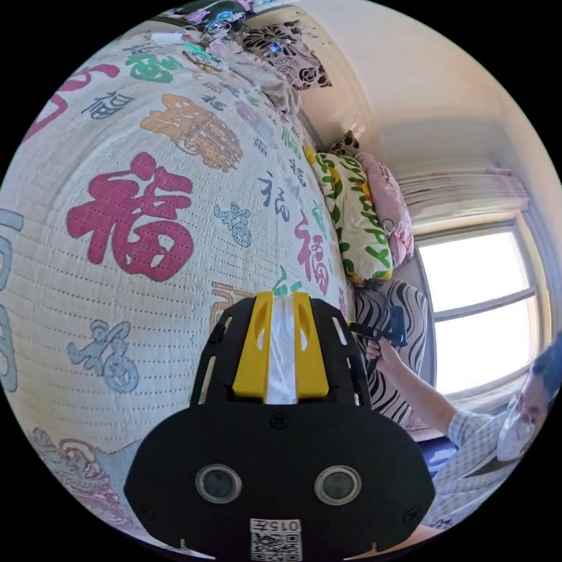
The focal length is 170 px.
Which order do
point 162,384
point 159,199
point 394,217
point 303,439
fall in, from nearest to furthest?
point 303,439, point 162,384, point 159,199, point 394,217

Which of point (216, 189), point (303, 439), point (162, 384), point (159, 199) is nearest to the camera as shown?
point (303, 439)

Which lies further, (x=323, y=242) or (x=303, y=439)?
(x=323, y=242)

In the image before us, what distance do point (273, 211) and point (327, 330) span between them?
31.4 centimetres

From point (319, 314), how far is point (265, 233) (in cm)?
24.1

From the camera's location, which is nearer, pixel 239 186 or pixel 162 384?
pixel 162 384

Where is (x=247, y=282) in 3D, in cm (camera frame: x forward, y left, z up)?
(23.9, 4.8, -0.2)

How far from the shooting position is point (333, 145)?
3.792 feet

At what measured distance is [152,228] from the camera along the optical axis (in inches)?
5.36

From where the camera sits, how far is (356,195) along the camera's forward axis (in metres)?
0.885

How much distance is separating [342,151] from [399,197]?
2.013 feet

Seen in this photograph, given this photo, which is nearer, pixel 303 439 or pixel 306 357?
pixel 303 439

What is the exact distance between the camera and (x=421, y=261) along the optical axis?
115.4cm

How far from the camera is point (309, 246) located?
48.0cm

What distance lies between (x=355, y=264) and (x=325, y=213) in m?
0.303

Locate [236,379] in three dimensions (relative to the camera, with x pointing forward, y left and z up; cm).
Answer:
(6.2, 1.9, -4.1)

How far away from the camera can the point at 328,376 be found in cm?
6.3

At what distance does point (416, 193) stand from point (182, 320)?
184.6 cm

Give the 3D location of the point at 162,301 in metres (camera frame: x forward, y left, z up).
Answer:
(0.133, 0.110, -0.018)

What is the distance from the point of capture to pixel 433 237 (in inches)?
47.57

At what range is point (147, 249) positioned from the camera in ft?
0.427

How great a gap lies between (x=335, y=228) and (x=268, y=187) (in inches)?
25.27

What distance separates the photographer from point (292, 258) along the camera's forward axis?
375 millimetres
